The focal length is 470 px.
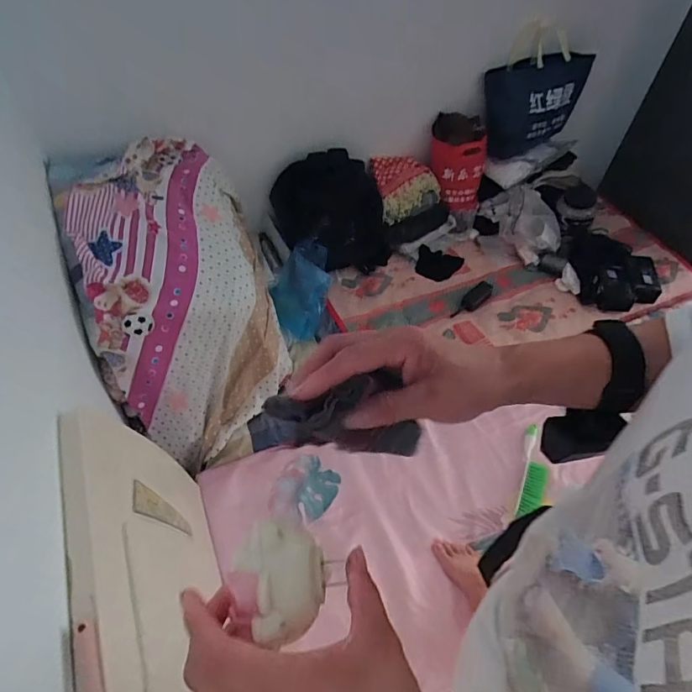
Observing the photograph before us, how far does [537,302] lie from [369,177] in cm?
81.5

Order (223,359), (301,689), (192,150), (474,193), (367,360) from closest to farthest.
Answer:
1. (301,689)
2. (367,360)
3. (223,359)
4. (192,150)
5. (474,193)

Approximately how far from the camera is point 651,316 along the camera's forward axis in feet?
6.062

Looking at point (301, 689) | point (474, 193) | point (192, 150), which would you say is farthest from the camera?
point (474, 193)

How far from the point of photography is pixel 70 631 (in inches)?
24.28

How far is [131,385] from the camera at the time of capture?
1230mm

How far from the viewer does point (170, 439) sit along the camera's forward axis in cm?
134.3

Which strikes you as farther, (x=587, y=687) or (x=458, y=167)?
(x=458, y=167)

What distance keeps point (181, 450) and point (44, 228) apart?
68.7cm

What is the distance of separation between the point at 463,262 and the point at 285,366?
37.59 inches

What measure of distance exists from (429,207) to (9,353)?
1.541 m

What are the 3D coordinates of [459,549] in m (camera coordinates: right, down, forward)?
(0.300, 0.538, 1.241)

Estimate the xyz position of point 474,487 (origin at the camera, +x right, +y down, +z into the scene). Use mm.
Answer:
(362, 400, 1329)

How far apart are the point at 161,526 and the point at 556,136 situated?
218.5 cm

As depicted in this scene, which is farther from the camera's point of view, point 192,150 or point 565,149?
point 565,149

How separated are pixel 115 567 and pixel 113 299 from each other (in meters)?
0.657

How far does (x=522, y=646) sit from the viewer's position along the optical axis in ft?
1.006

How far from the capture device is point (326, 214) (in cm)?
173.0

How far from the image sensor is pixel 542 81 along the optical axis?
6.596 ft

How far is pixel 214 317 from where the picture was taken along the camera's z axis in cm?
124.2

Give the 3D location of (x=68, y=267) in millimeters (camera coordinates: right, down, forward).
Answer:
(-701, -198, 1187)

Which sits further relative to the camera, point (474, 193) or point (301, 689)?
point (474, 193)

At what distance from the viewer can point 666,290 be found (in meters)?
1.925
